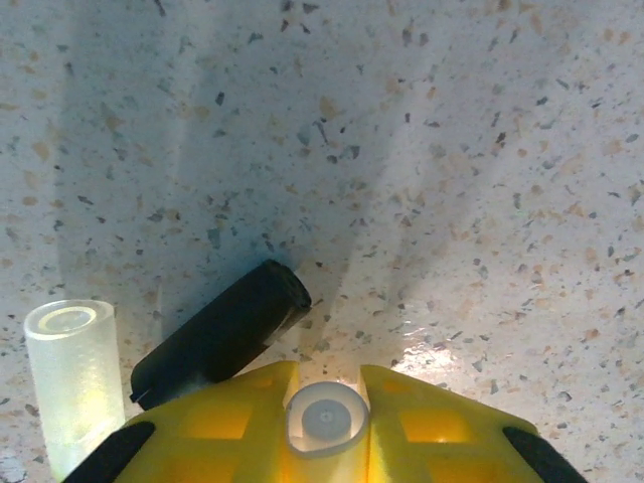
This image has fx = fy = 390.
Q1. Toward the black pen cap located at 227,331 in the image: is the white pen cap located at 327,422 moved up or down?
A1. Up

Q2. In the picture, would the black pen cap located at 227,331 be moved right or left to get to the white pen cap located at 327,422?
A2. Right

